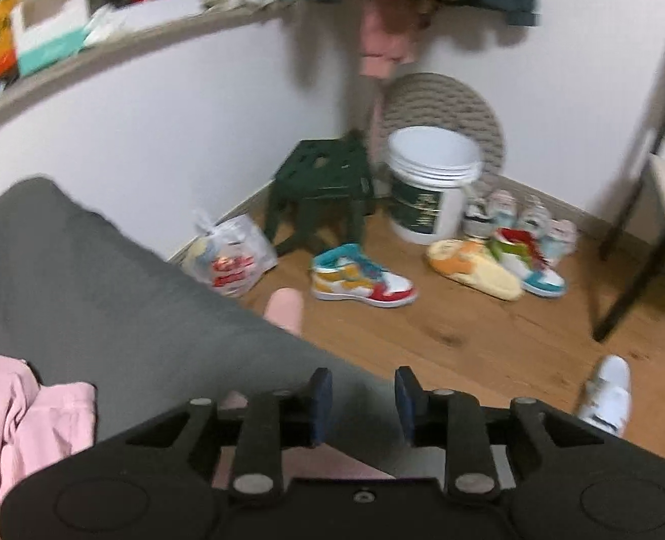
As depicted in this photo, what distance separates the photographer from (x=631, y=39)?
0.65 meters

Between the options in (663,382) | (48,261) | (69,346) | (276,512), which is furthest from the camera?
(663,382)

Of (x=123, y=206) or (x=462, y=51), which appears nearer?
(x=123, y=206)

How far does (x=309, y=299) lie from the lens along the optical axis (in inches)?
34.34

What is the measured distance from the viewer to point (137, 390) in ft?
0.73

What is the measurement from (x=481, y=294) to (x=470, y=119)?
595mm

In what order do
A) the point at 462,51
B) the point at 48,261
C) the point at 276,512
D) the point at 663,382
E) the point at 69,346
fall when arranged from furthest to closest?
the point at 462,51 > the point at 663,382 > the point at 48,261 > the point at 69,346 > the point at 276,512

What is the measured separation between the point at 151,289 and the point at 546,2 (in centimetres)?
115.2

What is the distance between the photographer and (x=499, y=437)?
0.282ft

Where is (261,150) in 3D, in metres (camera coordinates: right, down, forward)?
(-0.202, -0.336, 1.019)

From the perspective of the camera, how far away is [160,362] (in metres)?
0.24

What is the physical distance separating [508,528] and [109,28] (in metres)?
0.78

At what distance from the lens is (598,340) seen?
765 mm

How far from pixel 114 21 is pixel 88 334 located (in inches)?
23.53

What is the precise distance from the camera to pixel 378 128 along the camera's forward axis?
110.0cm

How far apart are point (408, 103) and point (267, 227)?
648 millimetres

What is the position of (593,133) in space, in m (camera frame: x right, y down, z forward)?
(0.775, -0.431, 0.894)

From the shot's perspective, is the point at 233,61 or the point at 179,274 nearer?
the point at 179,274

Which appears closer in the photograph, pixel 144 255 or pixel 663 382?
pixel 144 255

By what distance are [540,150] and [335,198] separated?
0.71m

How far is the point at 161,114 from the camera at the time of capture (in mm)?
694

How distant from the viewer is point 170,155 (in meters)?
0.76

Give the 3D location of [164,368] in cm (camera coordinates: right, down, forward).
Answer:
(-11.6, 6.5, 23.4)
